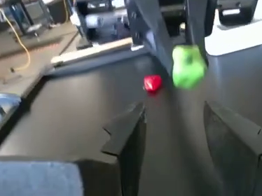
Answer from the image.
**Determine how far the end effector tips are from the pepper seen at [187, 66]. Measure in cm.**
About 5.2 centimeters.

